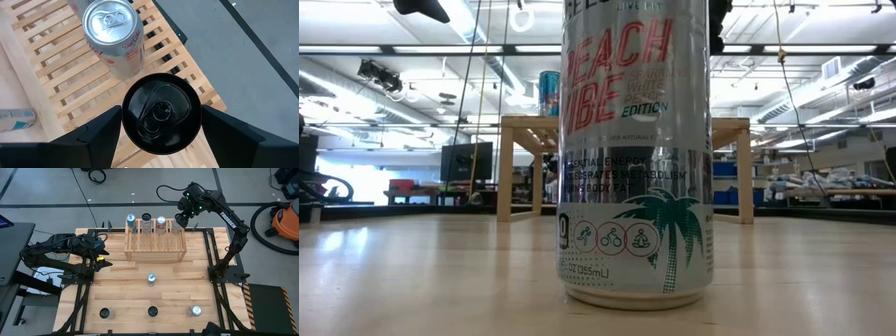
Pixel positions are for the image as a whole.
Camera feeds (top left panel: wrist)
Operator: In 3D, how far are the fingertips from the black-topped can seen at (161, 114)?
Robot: 0.9 centimeters
